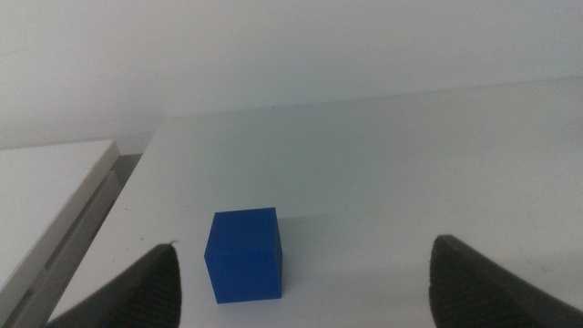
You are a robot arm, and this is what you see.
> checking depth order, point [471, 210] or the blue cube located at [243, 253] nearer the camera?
the blue cube located at [243, 253]
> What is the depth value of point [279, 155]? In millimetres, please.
505 millimetres
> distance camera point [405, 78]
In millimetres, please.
604 millimetres
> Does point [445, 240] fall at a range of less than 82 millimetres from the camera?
no
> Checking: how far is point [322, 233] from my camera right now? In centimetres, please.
37.4 centimetres
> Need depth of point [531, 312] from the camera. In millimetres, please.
77 millimetres
